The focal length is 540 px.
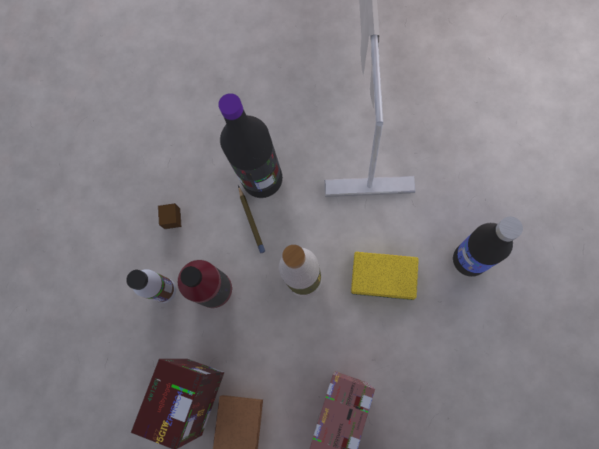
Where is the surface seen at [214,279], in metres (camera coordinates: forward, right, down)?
(0.843, -0.132, 0.085)

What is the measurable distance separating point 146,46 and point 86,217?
0.365 meters

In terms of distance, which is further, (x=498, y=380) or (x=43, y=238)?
(x=43, y=238)

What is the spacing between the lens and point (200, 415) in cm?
84.1

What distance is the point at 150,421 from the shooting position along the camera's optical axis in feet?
2.503

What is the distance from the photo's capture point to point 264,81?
104.7cm

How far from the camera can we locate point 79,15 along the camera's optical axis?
1.116 meters

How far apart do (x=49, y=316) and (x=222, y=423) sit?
368 millimetres

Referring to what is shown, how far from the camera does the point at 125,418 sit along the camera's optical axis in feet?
3.000

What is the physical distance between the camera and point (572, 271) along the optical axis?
918 mm

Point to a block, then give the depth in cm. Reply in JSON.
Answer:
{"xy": [169, 215], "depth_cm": 96.2}

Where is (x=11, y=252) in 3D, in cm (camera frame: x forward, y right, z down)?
(100.2, -53.2, 5.2)

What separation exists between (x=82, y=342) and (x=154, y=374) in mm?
244

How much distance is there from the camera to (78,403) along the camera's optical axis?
3.039 feet

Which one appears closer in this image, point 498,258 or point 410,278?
point 498,258

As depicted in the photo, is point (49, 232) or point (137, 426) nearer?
point (137, 426)

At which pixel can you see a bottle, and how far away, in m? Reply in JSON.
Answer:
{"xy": [300, 271], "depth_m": 0.763}

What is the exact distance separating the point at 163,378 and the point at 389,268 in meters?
0.402

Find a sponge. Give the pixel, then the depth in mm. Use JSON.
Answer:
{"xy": [385, 275], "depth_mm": 916}

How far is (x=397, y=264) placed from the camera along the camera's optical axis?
91.8cm
